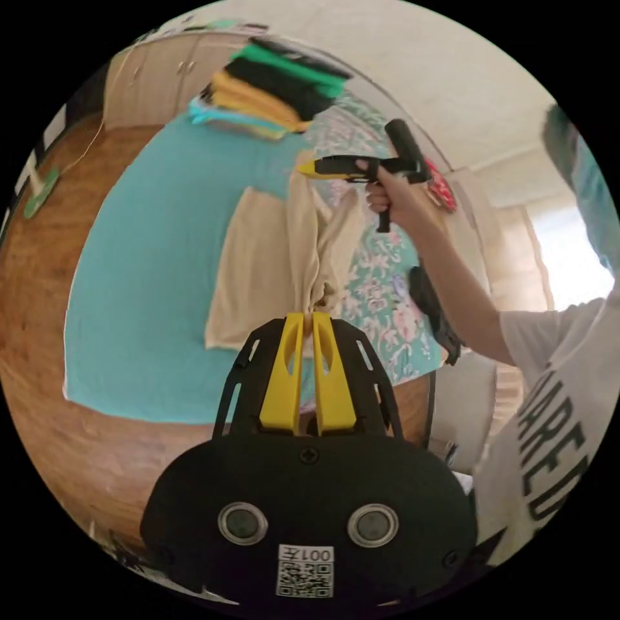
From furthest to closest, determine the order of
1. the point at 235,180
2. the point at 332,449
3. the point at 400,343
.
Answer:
the point at 400,343 > the point at 235,180 > the point at 332,449

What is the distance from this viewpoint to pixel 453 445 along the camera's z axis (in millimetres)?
1539

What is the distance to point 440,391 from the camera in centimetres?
193.5

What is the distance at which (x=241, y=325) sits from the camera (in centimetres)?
37.4

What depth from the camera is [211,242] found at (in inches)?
14.24

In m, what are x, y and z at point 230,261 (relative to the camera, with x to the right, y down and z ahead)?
(-0.185, -0.121, 0.379)

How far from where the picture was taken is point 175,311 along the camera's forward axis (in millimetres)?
310

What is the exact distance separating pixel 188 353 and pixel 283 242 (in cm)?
34.1

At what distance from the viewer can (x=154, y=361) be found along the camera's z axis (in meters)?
0.274

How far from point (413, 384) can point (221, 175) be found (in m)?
2.425

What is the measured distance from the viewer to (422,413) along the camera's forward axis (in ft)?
6.566

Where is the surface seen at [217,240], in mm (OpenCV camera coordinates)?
(-220, -174, 370)

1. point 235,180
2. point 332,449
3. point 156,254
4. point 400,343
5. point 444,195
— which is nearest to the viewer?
point 332,449

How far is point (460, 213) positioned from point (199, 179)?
2410 mm

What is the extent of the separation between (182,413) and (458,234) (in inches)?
98.96

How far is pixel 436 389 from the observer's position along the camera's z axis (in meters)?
1.984

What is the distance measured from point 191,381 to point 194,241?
0.989 feet

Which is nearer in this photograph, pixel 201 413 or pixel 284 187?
pixel 201 413

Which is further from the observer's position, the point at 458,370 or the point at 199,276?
the point at 458,370

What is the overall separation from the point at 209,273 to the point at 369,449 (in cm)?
41.4

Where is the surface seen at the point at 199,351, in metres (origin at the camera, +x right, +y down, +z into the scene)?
(-0.232, 0.074, 0.327)

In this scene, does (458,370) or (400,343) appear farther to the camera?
(458,370)

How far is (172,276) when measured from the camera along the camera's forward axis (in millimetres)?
309
